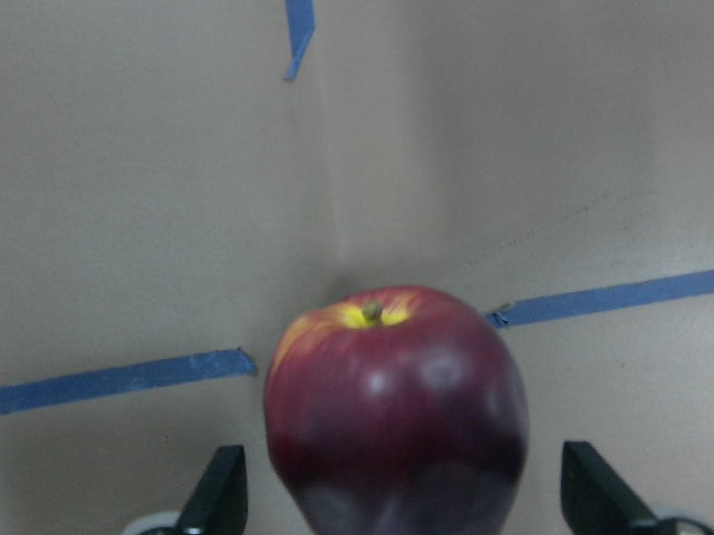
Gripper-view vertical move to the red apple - Up.
